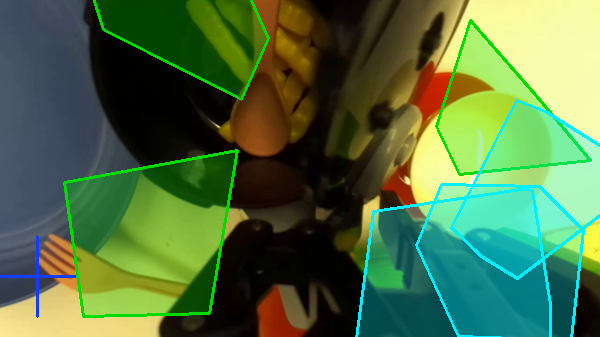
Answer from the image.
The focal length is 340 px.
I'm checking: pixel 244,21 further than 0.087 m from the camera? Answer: yes
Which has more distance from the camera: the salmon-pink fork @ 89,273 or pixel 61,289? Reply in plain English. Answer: Pixel 61,289.
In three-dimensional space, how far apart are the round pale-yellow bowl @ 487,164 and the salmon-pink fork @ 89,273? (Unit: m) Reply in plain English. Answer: Best guess: 0.236 m.
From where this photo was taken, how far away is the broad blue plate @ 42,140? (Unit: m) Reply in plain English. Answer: It's 0.201 m away.
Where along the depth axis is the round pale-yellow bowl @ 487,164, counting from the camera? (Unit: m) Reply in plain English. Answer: Depth: 0.205 m.
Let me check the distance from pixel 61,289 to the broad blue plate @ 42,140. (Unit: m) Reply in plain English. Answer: roughly 0.103 m
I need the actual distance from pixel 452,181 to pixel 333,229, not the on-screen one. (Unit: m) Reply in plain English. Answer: Around 0.116 m, point to point.
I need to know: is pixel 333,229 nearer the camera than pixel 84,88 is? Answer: yes
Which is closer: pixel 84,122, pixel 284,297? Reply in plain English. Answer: The closer one is pixel 284,297.
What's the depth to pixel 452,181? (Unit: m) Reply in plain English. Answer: Its depth is about 0.206 m.
